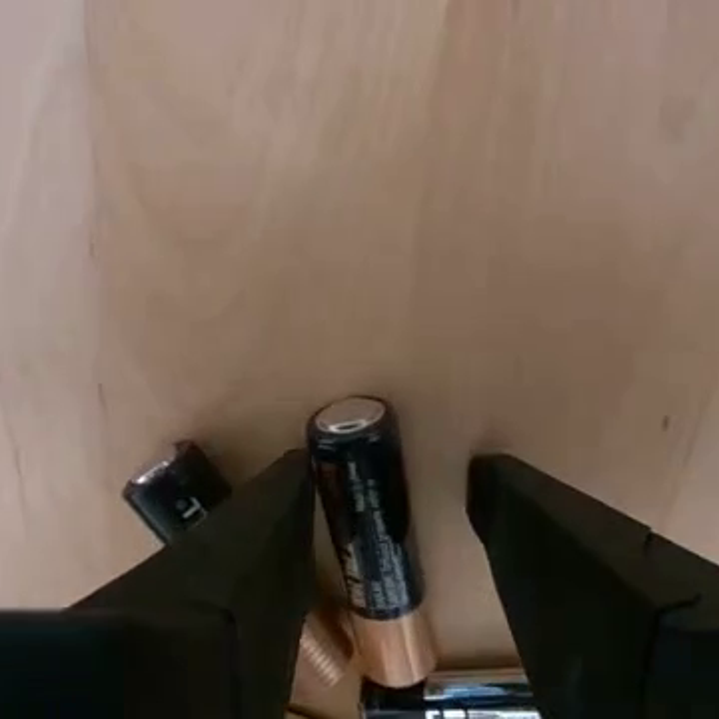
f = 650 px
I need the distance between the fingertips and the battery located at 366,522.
1.8 centimetres
